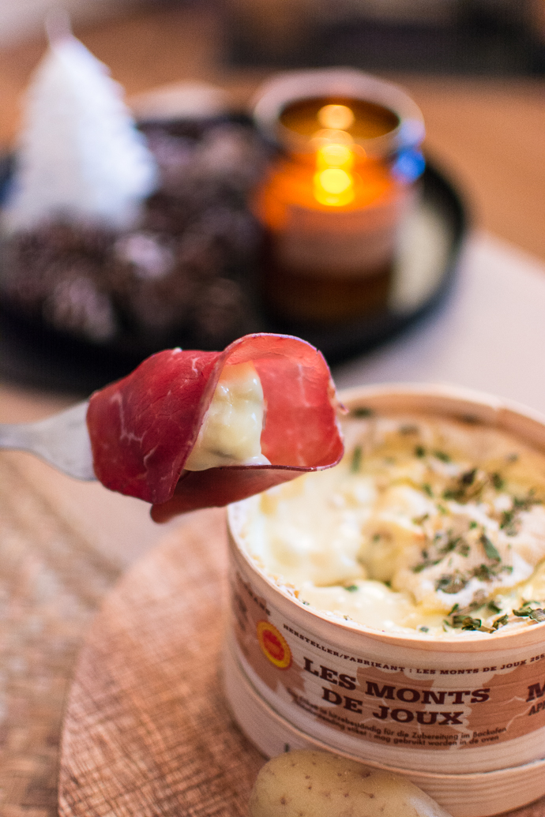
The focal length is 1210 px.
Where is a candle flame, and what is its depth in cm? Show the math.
Location: (334, 175)
Edge pixels: (333, 206), (334, 144)
Size in the image = √((334 - 333)² + (206 - 144)²) = 62 px
Actual size ≈ 2.5 cm
Depth = focal length · actual size / size in the image = 1210 · 2.5 / 62 = 48.8 cm
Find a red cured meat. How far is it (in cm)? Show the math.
Location: (178, 410)
Edge pixels: (92, 449), (335, 398)
Size in the image = √((335 - 92)² + (449 - 398)²) = 248 px
Actual size ≈ 6.4 cm
Depth = focal length · actual size / size in the image = 1210 · 6.4 / 248 = 31.2 cm
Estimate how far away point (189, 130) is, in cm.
59.8
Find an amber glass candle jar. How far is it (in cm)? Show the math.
Location: (335, 191)
Edge pixels: (321, 321), (347, 71)
Size in the image = √((347 - 321)² + (321 - 71)²) = 251 px
Actual size ≈ 10.5 cm
Depth = focal length · actual size / size in the image = 1210 · 10.5 / 251 = 50.6 cm
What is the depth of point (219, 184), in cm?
53.9
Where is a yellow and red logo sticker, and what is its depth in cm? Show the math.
Location: (274, 645)
Edge pixels: (259, 621), (287, 668)
Size in the image = √((287 - 259)² + (668 - 621)²) = 55 px
Actual size ≈ 1.4 cm
Depth = focal length · actual size / size in the image = 1210 · 1.4 / 55 = 30.8 cm
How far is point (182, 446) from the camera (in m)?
0.295
